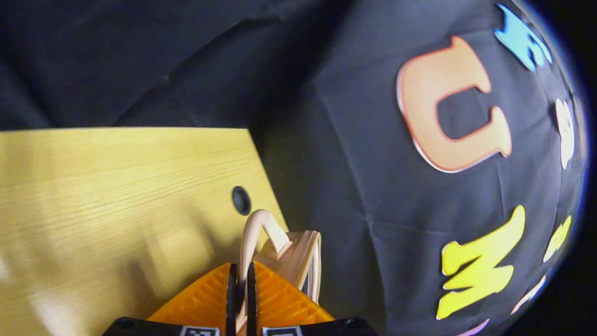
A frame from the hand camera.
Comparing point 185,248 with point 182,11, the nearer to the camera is point 185,248.
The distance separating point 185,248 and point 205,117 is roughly 40.5 centimeters.
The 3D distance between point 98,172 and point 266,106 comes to 39.0 centimeters.
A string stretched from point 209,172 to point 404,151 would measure 36.8 centimeters.
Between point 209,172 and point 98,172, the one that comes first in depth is point 98,172.
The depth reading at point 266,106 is 49.2 centimeters.
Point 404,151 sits 43.8 centimeters from the camera.
